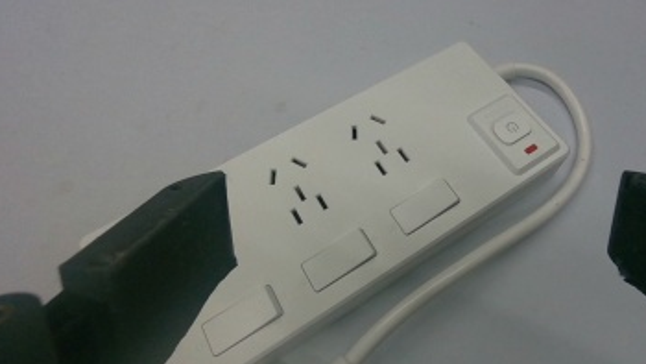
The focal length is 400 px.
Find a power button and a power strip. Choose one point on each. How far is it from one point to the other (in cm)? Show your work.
Power button: pixel (510, 128), depth: about 19.5 cm
Power strip: pixel (371, 183), depth: about 18.6 cm
Gap across the image: about 7.2 cm
Depth gap = 19.5 - 18.6 = 0.9 cm
Straight-line distance = sqrt(gap across the image^2 + depth gap^2) = sqrt(7.2^2 + 0.9^2) = 7.3 cm
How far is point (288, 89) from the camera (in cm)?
24.2
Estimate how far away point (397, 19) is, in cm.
26.8
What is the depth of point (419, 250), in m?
0.172
